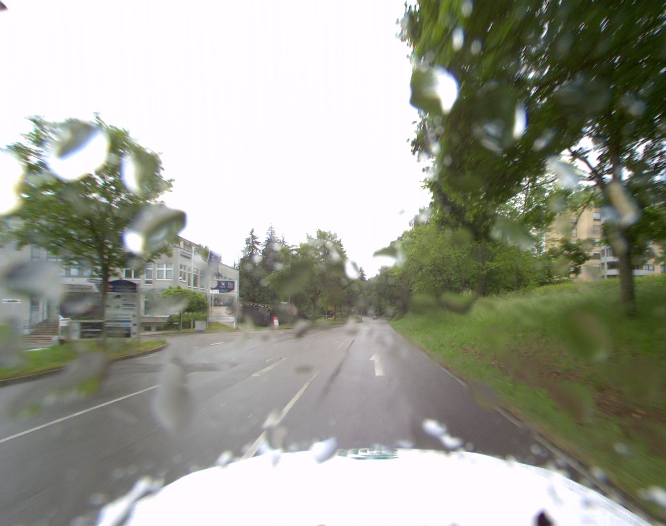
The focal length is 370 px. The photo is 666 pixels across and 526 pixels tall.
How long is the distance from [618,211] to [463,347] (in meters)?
7.15

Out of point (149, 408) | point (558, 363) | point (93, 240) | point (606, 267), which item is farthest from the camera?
point (606, 267)

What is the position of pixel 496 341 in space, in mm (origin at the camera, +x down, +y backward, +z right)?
(2975, -13372, 6301)

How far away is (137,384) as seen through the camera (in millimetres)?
8295

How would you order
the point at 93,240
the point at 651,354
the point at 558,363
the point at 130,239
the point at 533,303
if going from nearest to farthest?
the point at 651,354 < the point at 558,363 < the point at 93,240 < the point at 130,239 < the point at 533,303

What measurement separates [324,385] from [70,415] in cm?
417

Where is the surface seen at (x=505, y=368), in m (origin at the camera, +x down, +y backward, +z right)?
(3.04, -10.13, 5.09)

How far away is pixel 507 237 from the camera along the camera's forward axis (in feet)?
95.8

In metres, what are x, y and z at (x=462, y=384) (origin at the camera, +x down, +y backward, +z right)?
(2.43, -7.01, 2.64)

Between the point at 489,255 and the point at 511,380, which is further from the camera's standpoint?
the point at 489,255

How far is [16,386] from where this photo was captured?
27.8 ft

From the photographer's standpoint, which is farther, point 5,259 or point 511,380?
point 5,259

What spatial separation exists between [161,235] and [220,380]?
7.93 meters

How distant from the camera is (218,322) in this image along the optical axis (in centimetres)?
4161

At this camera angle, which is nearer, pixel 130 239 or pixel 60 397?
pixel 60 397

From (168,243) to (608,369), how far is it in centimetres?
1435

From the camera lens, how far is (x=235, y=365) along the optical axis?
10.8 m

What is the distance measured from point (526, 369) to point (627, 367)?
2937 mm

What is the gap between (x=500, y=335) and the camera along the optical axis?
45.6 feet

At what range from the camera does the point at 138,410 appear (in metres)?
5.96

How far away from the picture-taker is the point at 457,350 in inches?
521

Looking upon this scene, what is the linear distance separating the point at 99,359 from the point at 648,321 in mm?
16167

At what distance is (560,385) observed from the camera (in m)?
7.35
